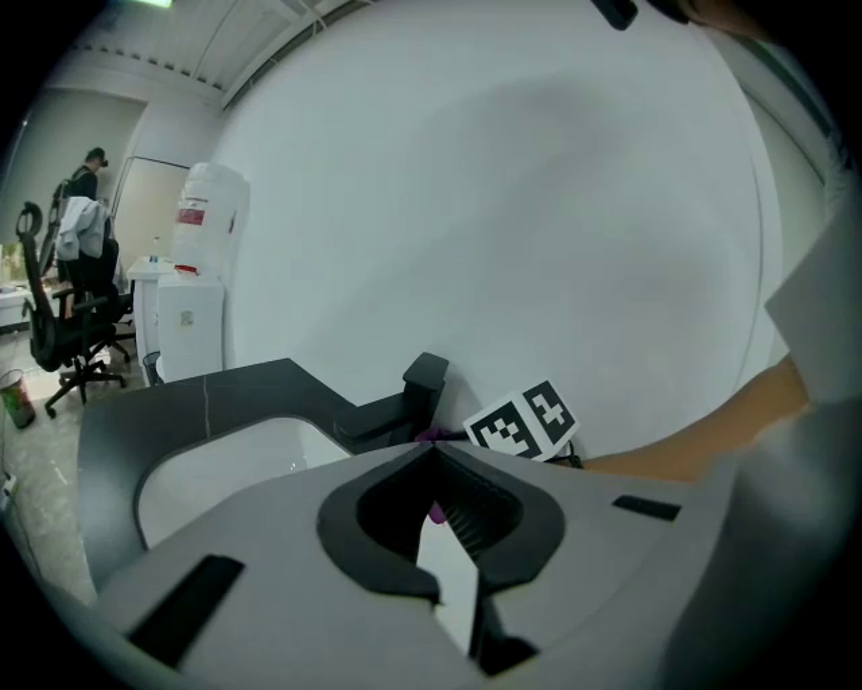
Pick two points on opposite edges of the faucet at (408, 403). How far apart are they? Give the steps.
Physical size ≈ 12.7 cm
Edge pixels: (352, 445), (444, 377)
Size in the image = √((444 − 352)² + (445 − 377)²) = 114 px
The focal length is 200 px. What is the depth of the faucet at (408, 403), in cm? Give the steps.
Depth = focal length × physical size / size in the image = 200 × 12.7 / 114 = 22.3 cm
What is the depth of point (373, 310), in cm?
36.5
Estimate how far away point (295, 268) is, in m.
0.440
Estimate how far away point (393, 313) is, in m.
0.350
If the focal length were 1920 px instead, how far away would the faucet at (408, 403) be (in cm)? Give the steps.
Depth = focal length × physical size / size in the image = 1920 × 12.7 / 114 = 213.9 cm
